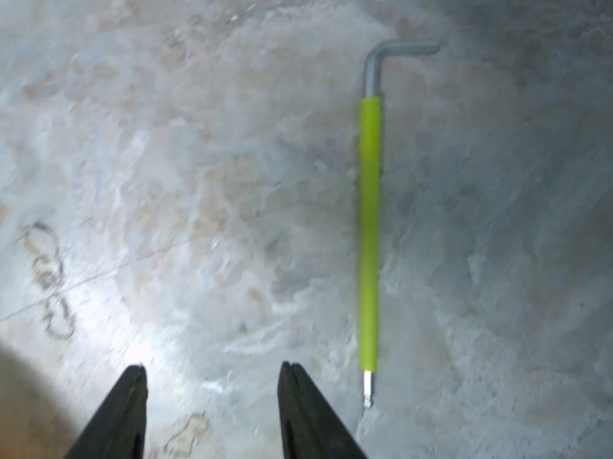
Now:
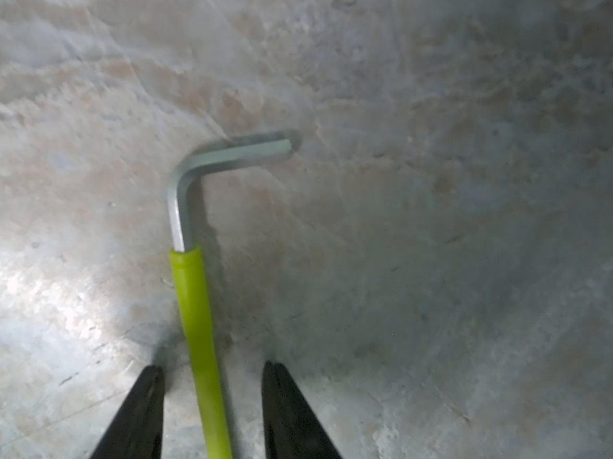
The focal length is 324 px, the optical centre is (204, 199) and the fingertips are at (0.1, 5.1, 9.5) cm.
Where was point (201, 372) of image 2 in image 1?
[366, 187]
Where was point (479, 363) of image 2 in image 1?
[542, 211]
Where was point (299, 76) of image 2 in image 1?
[443, 10]
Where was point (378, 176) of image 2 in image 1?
[483, 73]
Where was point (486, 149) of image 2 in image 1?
[549, 64]
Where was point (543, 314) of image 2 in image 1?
[585, 180]
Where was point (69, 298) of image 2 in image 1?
[291, 128]
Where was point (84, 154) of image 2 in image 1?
[319, 40]
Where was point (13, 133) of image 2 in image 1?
[283, 24]
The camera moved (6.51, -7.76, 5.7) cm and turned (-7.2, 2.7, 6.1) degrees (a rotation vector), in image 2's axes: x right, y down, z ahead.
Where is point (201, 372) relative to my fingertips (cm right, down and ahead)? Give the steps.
In image 1: (366, 187)
Lens distortion: small
Corrected for the turn = (366, 187) rotated by (7.2, -2.7, -6.1) degrees = (345, 130)
Parallax in y = 130 - 372 = -242 px
Pixels from centre = 130 - 199 = -69 px
Depth = (focal length · move down - pixels from centre · move ahead) / parallax = (324 · (-7.76) - (-69) · 5.7) / (-242) = (-2514.24 - (-393.3)) / (-242) = -2120.94 / (-242) = 8.8 cm
Right of the camera ≈ -0.1 cm
Down from the camera ≈ 4.4 cm
Offset = (right, down, depth) - fingertips = (-0.1, 4.4, 8.8) - (0.1, 5.1, 9.5) = (-0.2, -0.7, -0.7) cm
Between the fingers? yes
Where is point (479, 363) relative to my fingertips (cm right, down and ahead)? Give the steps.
In image 1: (542, 211)
Lens distortion: small
Corrected for the turn = (542, 211) rotated by (7.2, -2.7, -6.1) degrees = (512, 137)
Parallax in y = 137 - 363 = -226 px
Pixels from centre = 137 - 199 = -62 px
Depth = (focal length · move down - pixels from centre · move ahead) / parallax = (324 · (-7.76) - (-62) · 5.7) / (-226) = (-2514.24 - (-353.4)) / (-226) = -2160.84 / (-226) = 9.6 cm
Right of the camera ≈ 8.1 cm
Down from the camera ≈ 4.5 cm
Offset = (right, down, depth) - fingertips = (8.1, 4.5, 9.6) - (0.1, 5.1, 9.5) = (8.0, -0.6, 0.1) cm
Between the fingers? no
